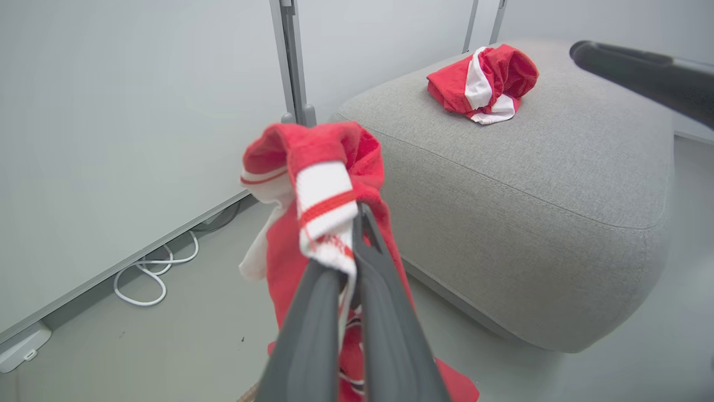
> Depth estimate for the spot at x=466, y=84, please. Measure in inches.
Somewhere near 16.6 inches.
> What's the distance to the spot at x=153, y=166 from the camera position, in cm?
Looks like 54.1 centimeters.
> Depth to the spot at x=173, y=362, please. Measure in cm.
48.5 centimeters or so.
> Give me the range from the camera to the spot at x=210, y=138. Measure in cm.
Estimated at 60.9 centimeters.
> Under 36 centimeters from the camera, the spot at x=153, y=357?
no
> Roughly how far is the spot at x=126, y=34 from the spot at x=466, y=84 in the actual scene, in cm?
About 55.9 centimeters, straight-line.
